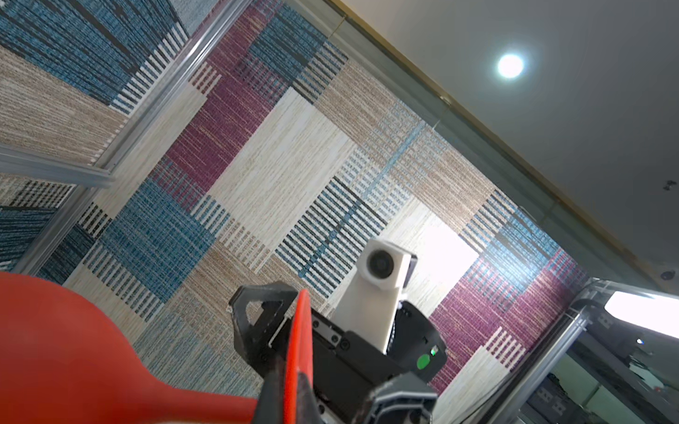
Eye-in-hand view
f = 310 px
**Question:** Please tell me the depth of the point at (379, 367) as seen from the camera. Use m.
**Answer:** 0.231 m

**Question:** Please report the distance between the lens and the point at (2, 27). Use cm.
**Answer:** 32.5 cm

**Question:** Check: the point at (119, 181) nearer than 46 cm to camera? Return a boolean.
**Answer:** False

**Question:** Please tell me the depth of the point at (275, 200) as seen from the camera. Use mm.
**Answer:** 718 mm

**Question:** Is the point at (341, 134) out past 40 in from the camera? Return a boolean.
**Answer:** False

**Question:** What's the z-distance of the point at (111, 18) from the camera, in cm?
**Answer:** 45.0 cm

